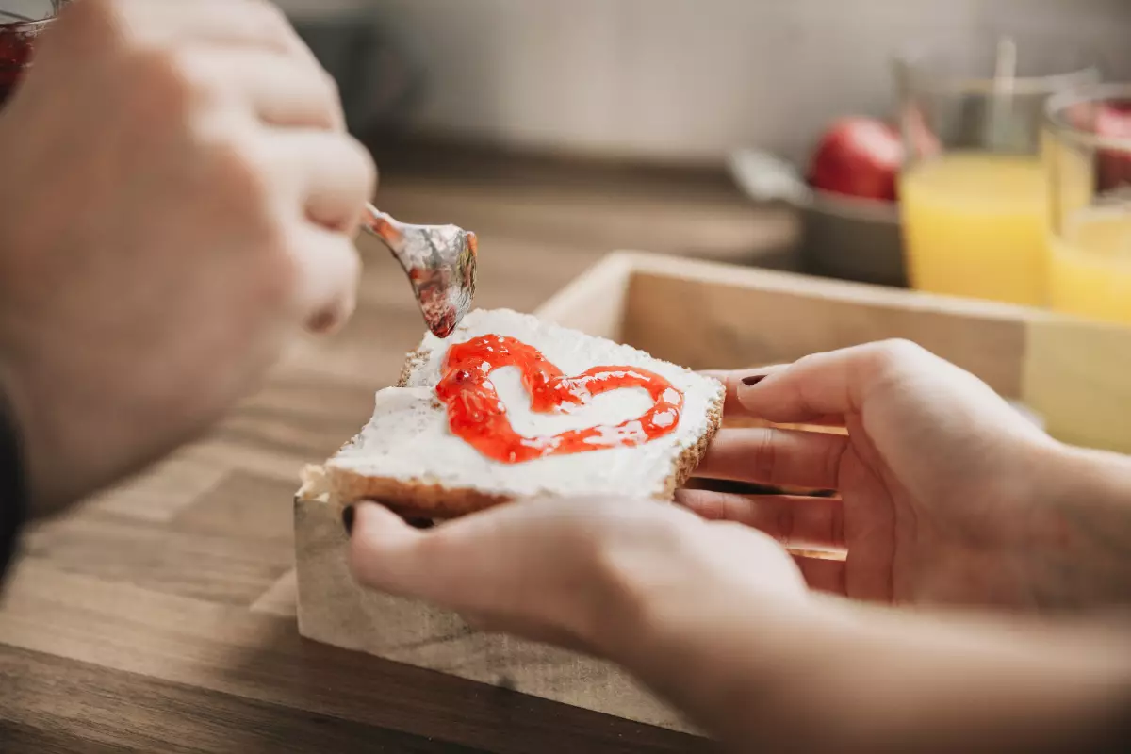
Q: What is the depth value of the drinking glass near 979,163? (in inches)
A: 29.4in
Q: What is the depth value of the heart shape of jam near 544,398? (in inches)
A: 20.7in
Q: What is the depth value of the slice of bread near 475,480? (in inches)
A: 19.6in
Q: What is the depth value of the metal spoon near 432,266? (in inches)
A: 20.0in
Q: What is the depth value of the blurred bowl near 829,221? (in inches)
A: 30.2in
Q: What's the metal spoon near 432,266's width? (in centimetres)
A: 2.4cm
